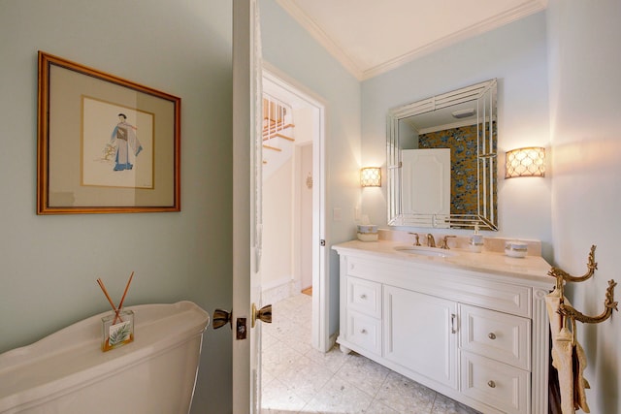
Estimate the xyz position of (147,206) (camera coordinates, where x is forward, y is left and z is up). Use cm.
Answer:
(83, 64, 0)

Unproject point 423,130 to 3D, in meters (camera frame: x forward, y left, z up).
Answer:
(1.86, -1.00, 0.67)

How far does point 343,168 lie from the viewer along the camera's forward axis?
78.7 inches

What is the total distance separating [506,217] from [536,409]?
42.3 inches

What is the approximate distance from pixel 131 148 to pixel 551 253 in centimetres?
234

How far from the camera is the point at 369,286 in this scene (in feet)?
5.22

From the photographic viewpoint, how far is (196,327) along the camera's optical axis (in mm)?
744

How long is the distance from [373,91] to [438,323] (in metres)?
2.07

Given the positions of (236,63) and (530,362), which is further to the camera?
(530,362)

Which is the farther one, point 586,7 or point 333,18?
point 333,18

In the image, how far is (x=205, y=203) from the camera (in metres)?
1.00

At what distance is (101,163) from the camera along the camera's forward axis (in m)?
0.73

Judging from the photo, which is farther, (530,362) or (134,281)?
(530,362)

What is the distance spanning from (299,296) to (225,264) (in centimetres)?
214

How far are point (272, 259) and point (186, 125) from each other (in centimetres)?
211

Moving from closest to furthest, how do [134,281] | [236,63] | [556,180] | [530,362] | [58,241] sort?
1. [236,63]
2. [58,241]
3. [134,281]
4. [530,362]
5. [556,180]

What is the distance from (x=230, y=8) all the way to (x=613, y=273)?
1.77 metres

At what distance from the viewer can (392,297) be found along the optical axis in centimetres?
148

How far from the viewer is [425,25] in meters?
1.59

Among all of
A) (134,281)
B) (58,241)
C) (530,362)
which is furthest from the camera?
(530,362)

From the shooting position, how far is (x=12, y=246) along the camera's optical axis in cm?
59

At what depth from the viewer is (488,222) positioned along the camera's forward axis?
1.57 metres

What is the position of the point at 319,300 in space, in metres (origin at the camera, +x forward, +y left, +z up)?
(1.82, -0.08, -0.80)
